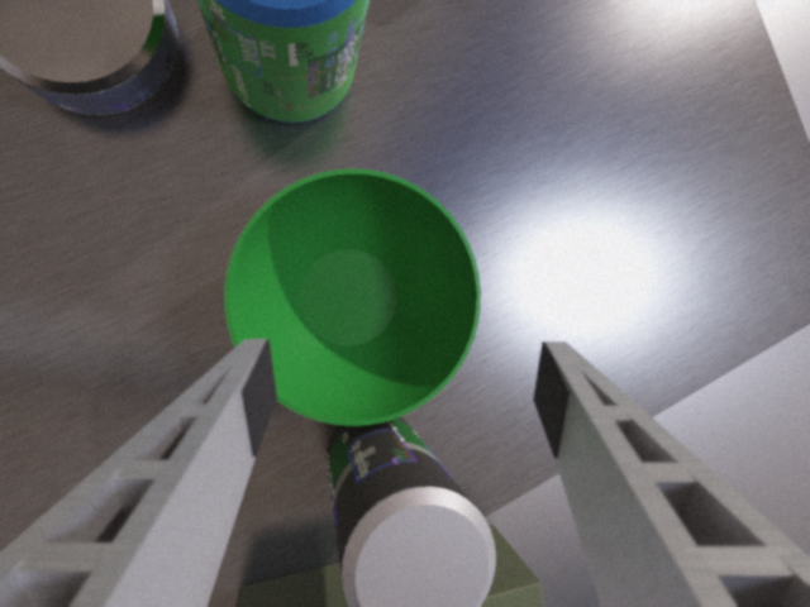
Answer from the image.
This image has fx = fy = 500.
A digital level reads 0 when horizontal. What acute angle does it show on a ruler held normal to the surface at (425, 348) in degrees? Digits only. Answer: 32
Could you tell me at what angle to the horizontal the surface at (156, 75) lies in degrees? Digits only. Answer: 90
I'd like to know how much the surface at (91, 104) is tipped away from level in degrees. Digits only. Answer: 90
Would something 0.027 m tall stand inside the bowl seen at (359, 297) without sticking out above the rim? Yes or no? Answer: yes
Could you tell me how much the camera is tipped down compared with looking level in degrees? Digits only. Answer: 79
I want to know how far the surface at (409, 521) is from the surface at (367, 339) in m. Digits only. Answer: 0.139
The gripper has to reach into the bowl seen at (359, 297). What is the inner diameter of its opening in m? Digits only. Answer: 0.116
